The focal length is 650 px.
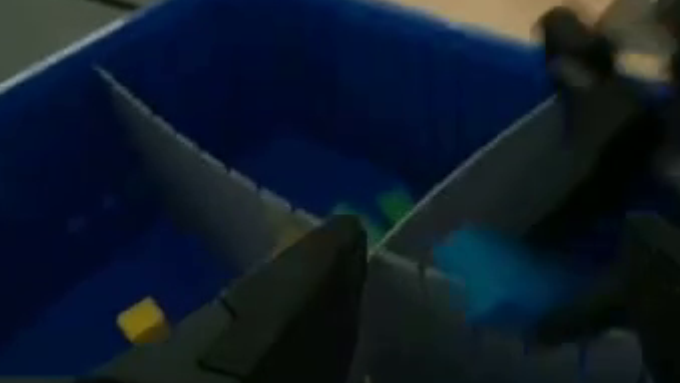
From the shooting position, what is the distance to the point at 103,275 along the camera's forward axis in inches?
25.53

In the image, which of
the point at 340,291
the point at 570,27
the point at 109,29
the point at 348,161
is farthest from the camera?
the point at 348,161

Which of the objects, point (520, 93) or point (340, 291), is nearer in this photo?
point (340, 291)

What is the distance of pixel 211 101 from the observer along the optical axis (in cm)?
67.6

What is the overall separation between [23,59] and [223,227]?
2.745 m

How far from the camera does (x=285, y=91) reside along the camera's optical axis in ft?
2.382

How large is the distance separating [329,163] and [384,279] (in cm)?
33.3

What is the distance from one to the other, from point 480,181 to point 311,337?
376 millimetres

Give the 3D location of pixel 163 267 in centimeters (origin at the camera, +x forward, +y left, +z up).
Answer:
(64.8, 16.1, -7.0)

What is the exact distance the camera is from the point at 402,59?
1.878 feet

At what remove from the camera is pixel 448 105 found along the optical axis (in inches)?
22.18

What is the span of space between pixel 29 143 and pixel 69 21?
2.869 m

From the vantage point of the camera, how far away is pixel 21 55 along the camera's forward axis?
2.968 metres

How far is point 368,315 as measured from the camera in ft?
1.385

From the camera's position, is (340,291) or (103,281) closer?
(340,291)

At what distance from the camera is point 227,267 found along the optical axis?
634 millimetres

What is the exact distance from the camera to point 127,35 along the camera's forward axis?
1.929 feet

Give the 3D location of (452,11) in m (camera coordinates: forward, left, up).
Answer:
(1.016, -0.182, 0.292)

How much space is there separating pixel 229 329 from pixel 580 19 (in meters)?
0.242

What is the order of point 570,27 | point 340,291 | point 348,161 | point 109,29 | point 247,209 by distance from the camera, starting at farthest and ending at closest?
point 348,161, point 109,29, point 247,209, point 570,27, point 340,291

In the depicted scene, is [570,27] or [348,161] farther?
[348,161]

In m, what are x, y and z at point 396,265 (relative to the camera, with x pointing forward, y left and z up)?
(0.381, -0.034, -0.043)

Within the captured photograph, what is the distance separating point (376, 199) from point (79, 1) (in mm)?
3092
